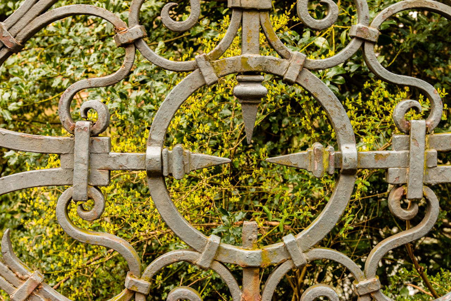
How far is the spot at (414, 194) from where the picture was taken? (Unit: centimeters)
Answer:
Approximately 90.5 centimeters.
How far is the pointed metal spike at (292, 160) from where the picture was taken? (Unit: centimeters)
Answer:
Approximately 90.4 centimeters.
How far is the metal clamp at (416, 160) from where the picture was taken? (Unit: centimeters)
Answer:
Approximately 90.2 centimeters.
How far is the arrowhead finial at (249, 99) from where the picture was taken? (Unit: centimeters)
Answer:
Approximately 90.1 centimeters.
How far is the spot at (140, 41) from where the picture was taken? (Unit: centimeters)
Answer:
Approximately 89.5 centimeters.
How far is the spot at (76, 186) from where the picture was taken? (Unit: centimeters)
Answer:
Approximately 88.1 centimeters.
